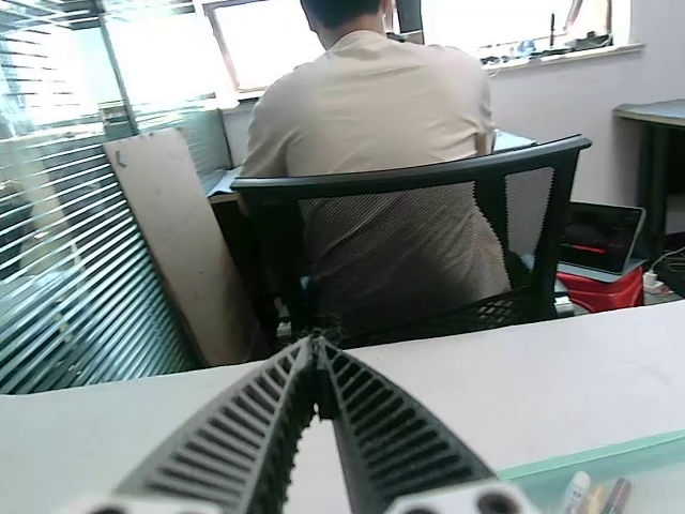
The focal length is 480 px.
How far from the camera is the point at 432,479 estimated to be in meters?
0.083

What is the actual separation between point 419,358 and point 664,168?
6.896ft

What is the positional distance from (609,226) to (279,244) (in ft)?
3.453

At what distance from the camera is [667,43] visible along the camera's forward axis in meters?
2.118

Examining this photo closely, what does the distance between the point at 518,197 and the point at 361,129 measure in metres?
0.270

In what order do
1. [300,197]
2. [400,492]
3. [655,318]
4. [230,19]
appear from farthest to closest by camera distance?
1. [230,19]
2. [300,197]
3. [655,318]
4. [400,492]

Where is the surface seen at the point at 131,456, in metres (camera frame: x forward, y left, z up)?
(0.459, 0.200, -0.186)

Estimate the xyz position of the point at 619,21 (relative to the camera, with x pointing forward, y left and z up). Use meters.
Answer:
(2.147, -1.229, 1.057)

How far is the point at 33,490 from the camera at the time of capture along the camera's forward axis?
0.442m

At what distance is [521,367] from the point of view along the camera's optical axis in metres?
0.459

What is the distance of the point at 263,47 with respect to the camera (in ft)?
7.109

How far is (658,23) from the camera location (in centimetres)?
209.3

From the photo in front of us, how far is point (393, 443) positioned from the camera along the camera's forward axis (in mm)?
92

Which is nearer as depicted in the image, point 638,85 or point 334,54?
point 334,54

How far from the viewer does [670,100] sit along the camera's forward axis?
2.198m

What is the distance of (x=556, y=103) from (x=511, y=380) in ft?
6.994

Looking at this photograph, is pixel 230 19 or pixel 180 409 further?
pixel 230 19

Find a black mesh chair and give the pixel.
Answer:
(428,258)
